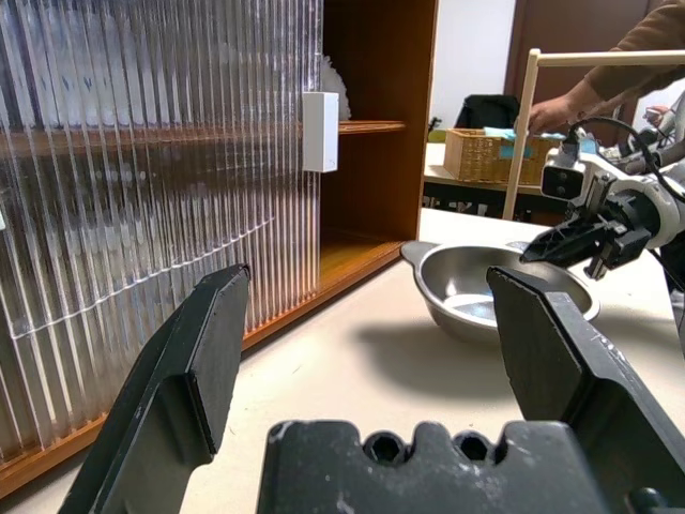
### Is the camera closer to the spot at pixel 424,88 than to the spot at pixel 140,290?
no

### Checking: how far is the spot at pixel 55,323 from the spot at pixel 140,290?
4.6 cm

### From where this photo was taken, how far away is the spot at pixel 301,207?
34.6 cm

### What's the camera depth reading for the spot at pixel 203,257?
27.8 cm

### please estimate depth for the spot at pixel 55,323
20.7 cm

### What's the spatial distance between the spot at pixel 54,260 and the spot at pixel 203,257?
9.1 cm

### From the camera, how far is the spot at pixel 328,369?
32.0 cm

